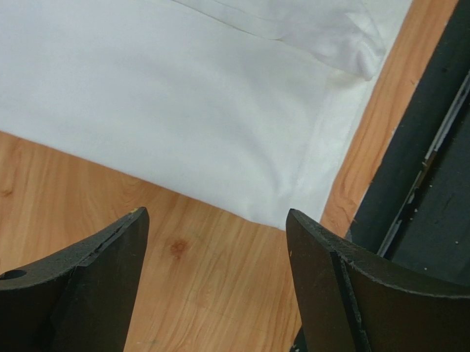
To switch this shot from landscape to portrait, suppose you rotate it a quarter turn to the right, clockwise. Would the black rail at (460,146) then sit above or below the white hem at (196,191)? below
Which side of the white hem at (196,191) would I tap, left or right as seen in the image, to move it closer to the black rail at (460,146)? left
